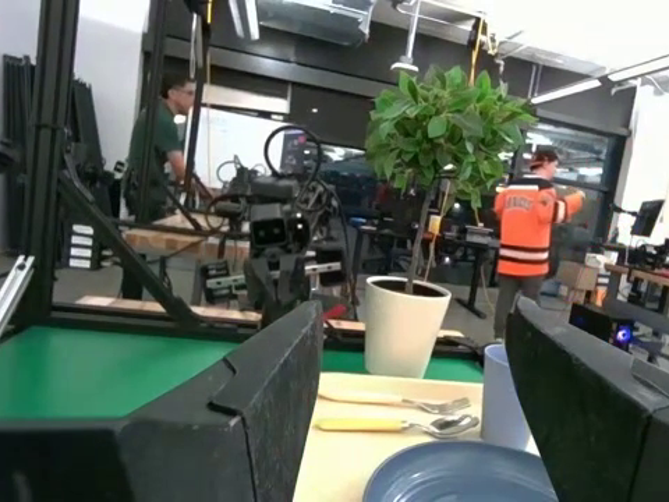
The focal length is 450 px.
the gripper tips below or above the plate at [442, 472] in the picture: Above.
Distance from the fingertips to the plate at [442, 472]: 359 millimeters.
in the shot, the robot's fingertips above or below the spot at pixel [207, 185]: Below.
